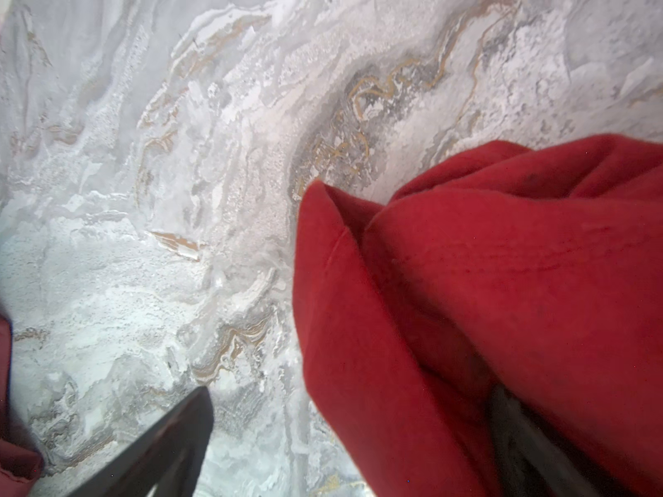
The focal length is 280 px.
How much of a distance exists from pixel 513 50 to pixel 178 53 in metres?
0.21

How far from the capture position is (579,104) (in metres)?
0.11

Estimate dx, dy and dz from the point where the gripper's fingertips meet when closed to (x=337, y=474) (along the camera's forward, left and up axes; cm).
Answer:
(7.0, 0.0, -7.5)

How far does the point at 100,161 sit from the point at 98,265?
8.2cm

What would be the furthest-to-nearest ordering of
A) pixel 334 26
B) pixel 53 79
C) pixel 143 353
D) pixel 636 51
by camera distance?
1. pixel 53 79
2. pixel 143 353
3. pixel 334 26
4. pixel 636 51

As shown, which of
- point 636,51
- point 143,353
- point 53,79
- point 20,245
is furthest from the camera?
point 20,245

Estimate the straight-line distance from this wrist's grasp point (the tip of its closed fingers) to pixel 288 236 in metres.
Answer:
0.10

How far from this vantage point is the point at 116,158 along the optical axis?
231 mm

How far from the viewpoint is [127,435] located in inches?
9.67

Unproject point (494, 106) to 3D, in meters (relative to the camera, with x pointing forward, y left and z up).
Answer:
(0.121, -0.074, 0.060)

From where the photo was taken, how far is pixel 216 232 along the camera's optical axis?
0.19 metres

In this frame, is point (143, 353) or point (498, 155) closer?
point (498, 155)

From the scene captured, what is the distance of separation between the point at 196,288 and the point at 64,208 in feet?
0.55

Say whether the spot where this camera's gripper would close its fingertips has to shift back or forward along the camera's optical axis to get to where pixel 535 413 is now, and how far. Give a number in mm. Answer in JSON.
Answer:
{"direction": "back", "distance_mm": 19}

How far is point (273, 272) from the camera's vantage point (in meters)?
0.17

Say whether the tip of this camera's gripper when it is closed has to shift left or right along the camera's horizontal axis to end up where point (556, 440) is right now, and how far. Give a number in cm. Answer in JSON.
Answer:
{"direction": "right", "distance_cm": 5.2}

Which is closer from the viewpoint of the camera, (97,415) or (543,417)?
(543,417)

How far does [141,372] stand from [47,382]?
14.4 cm

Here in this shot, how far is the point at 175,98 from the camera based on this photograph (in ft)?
0.66

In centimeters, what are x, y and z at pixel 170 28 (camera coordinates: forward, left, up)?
(19.9, 11.2, 14.5)

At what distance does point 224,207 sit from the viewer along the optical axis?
188 mm

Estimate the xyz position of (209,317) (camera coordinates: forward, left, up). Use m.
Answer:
(0.200, 0.084, -0.044)

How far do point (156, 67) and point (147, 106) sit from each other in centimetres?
2.7

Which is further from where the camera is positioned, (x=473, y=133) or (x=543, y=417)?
(x=473, y=133)

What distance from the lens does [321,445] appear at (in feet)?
0.55

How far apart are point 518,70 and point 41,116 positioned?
38.4 cm

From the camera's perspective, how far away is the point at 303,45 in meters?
0.16
